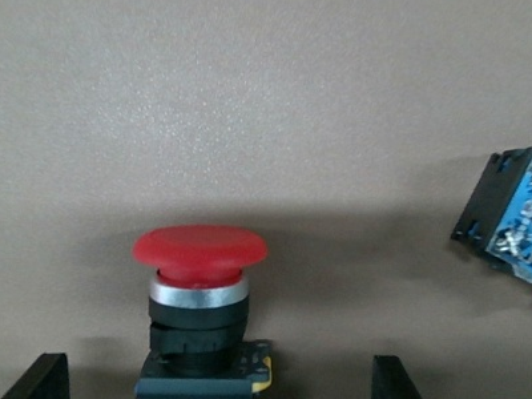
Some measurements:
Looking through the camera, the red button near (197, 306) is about 14.3 cm away.
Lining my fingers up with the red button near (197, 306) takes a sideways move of 0.5 cm left.
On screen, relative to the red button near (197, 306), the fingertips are lower.
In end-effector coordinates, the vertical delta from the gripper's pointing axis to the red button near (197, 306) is 2.7 cm up.
